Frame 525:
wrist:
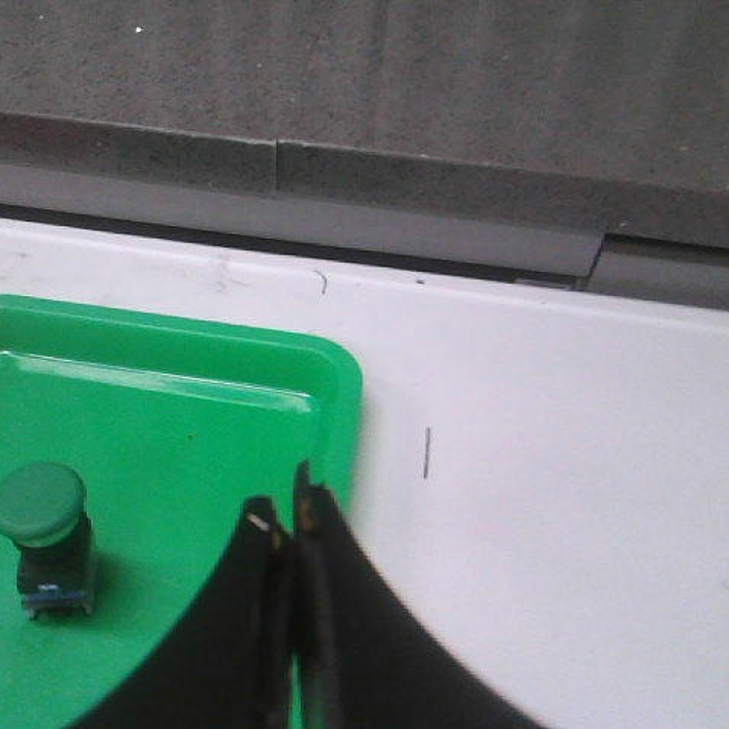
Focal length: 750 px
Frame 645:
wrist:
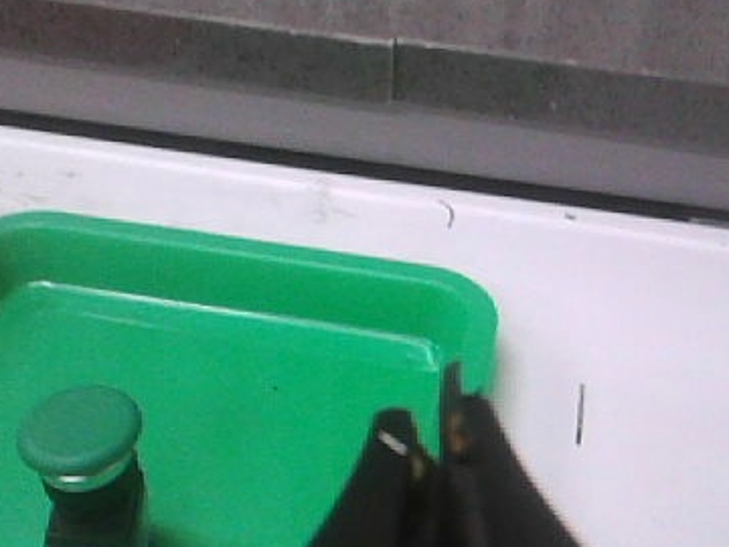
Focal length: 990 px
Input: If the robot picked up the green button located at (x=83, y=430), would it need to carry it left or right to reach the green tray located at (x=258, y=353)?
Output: right
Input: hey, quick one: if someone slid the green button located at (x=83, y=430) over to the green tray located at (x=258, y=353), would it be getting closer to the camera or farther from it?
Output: farther
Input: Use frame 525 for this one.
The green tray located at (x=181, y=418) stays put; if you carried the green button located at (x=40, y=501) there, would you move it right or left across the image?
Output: right
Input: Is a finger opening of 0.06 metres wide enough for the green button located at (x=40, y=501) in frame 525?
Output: yes
